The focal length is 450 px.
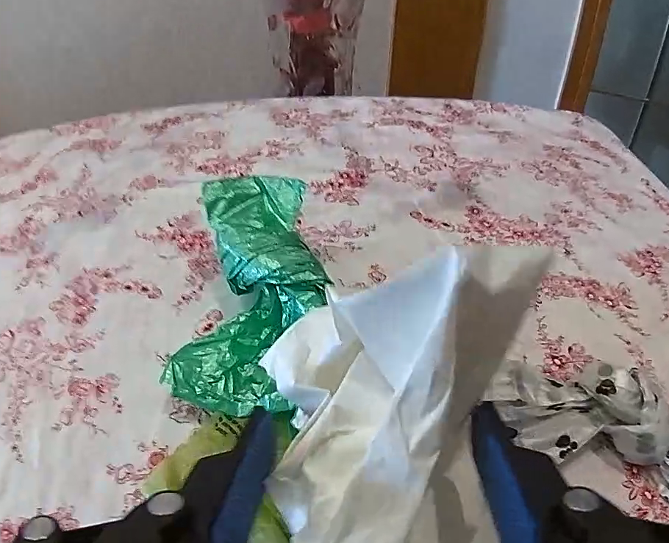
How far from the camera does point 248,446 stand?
96 mm

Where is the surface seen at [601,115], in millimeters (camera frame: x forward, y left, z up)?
(1149, -797, 491)

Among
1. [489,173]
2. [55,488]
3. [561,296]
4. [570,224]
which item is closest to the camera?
[55,488]

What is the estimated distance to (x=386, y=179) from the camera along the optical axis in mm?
281

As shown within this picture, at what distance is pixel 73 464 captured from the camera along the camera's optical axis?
0.139 metres

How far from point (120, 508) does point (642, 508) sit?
191 millimetres

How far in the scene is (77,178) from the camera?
290 mm

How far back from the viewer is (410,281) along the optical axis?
98mm

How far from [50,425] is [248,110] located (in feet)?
0.965

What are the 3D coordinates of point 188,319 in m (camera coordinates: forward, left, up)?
(0.194, 0.065, -0.020)

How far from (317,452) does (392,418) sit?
0.022 m

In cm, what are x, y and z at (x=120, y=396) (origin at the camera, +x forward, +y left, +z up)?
(16.3, 8.7, -4.8)

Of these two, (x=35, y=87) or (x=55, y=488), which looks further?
(x=35, y=87)

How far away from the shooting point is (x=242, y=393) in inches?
6.25

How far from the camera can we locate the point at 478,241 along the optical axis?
0.780ft

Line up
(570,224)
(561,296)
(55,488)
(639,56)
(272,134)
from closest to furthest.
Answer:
(55,488) → (561,296) → (570,224) → (272,134) → (639,56)

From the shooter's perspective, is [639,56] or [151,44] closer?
[151,44]

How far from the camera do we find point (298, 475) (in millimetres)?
100

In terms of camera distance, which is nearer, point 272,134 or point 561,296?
point 561,296

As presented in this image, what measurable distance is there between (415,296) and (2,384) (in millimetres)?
189

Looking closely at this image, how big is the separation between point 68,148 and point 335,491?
365mm

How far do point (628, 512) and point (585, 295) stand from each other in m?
0.117

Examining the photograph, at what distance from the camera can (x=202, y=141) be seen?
0.322 m
